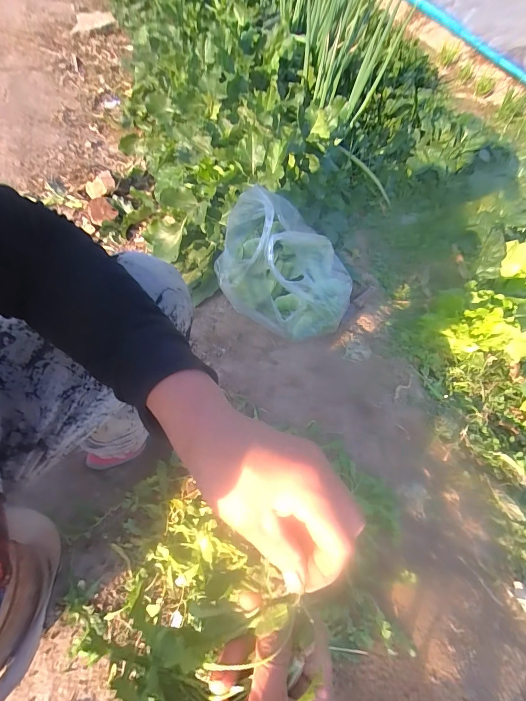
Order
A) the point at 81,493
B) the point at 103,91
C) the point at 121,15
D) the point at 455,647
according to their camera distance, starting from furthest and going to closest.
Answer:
the point at 121,15, the point at 103,91, the point at 81,493, the point at 455,647

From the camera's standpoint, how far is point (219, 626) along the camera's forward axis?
222 millimetres

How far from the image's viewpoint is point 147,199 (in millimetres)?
1023

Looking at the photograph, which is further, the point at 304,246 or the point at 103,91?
the point at 103,91

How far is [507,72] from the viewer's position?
168.8cm

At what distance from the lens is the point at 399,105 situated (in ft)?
4.675

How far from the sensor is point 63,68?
4.629ft

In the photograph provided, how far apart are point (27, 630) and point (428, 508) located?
689 millimetres

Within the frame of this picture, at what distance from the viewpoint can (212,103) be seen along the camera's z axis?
3.259ft

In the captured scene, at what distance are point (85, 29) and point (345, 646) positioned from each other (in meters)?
2.442

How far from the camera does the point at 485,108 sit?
1833 mm

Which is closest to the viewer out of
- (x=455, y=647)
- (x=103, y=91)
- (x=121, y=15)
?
(x=455, y=647)

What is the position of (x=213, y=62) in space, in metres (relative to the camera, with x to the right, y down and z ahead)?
(-0.161, -0.931, 1.100)

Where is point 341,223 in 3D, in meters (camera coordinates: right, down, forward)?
(0.217, -0.352, 0.947)

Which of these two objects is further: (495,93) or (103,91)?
(495,93)

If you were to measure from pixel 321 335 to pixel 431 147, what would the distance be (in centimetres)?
115.1

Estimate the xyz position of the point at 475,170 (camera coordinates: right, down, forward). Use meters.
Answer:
(0.839, -0.710, 1.345)

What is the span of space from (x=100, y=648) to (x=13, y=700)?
0.392m

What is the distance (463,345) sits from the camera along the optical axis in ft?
2.993

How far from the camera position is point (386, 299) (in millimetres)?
1007

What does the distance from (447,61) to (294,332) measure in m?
2.111

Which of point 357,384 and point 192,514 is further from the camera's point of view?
point 357,384

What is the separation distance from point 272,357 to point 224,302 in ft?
0.639
